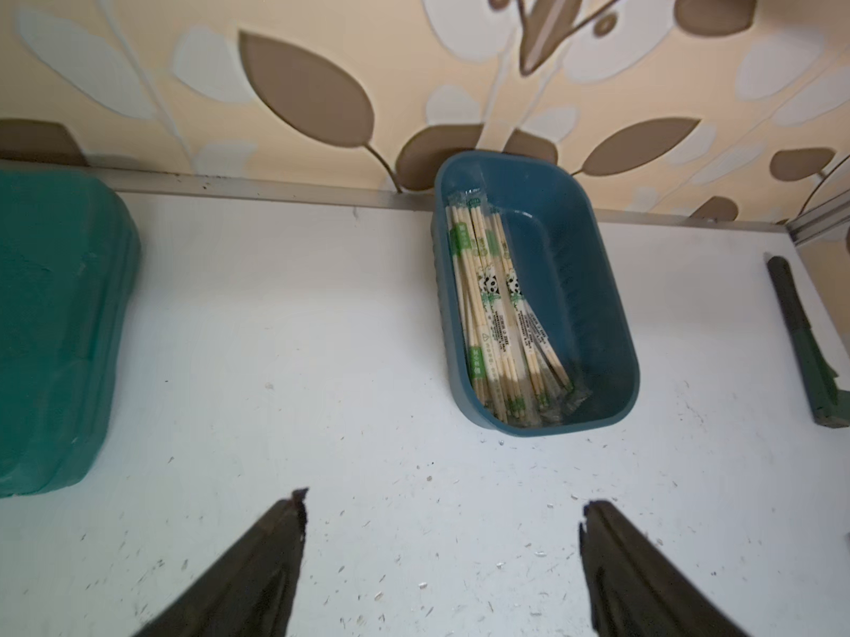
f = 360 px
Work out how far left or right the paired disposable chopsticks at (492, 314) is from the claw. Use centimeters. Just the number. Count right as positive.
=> 4.6
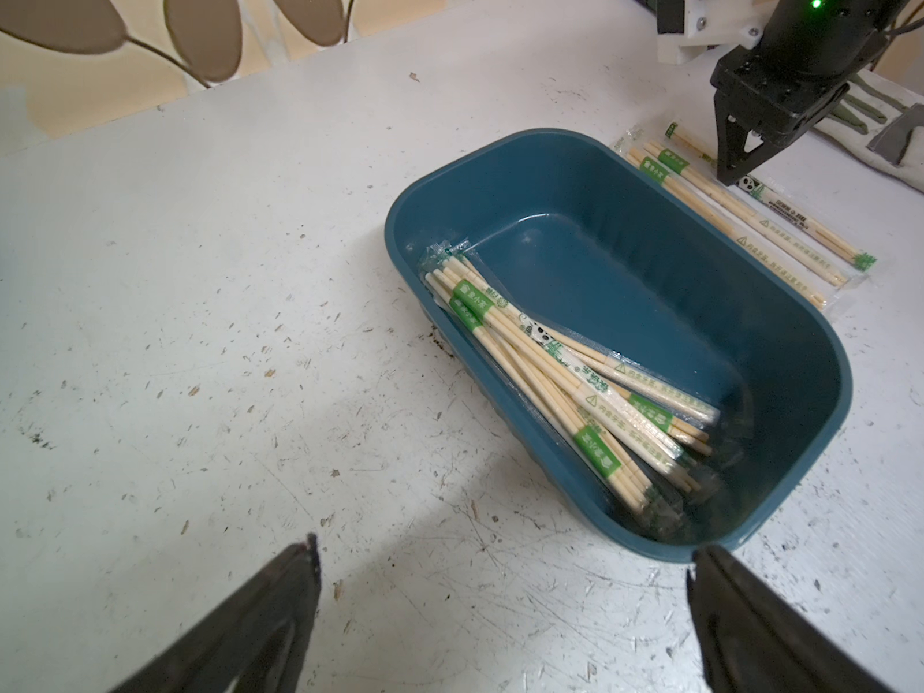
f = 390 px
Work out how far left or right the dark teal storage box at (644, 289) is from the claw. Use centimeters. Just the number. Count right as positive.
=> 10.3
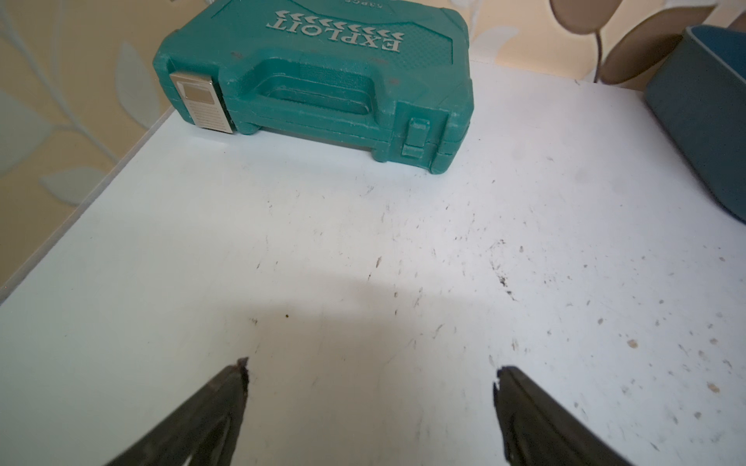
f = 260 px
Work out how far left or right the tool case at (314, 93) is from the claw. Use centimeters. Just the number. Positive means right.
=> -4.9
